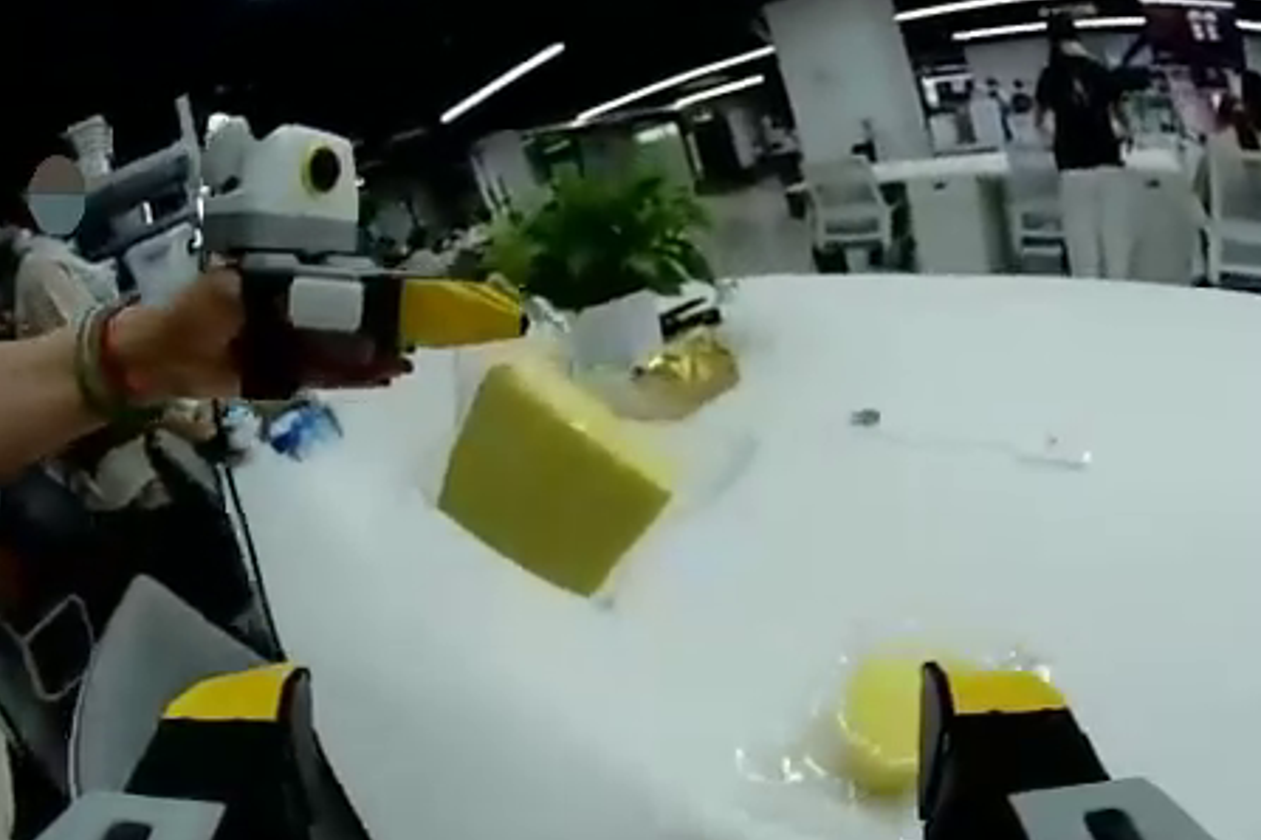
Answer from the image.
I'd like to know the width of the bagged yellow block.
Options: 1.1 cm | 4.3 cm | 8.6 cm | 2.2 cm
8.6 cm
Tell me the distance from the camera to the bagged yellow disc.
Options: 17.6 cm | 25.8 cm | 37.9 cm
25.8 cm
